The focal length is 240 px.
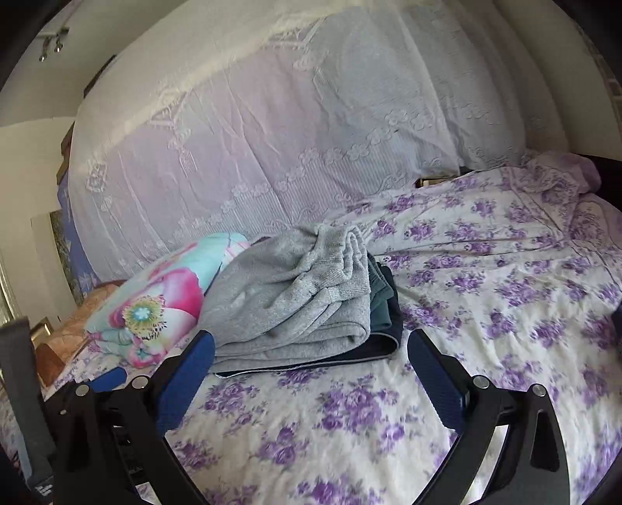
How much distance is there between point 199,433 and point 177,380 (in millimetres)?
201

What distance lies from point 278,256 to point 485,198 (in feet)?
1.414

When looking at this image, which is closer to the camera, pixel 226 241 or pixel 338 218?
pixel 338 218

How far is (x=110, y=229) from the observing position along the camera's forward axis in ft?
2.334

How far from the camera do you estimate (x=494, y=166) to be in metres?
0.407

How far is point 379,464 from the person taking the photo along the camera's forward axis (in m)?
0.126

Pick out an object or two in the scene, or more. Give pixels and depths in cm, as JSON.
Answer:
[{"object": "dark garments", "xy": [383, 311], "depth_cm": 24.9}]

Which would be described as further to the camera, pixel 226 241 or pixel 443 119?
pixel 226 241

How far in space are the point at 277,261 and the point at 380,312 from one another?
0.486 ft

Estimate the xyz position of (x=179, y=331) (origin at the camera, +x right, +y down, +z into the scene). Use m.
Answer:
(-0.245, 0.125, 0.384)

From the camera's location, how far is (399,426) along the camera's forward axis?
15.4cm

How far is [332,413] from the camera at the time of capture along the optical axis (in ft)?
0.622

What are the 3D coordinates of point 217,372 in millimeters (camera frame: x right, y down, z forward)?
(-127, 146, 282)

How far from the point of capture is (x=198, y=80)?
50.6 cm

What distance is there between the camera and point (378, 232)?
45.7cm

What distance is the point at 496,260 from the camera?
12.05 inches

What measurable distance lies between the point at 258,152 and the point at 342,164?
0.228 meters

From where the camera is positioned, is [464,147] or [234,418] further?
[464,147]
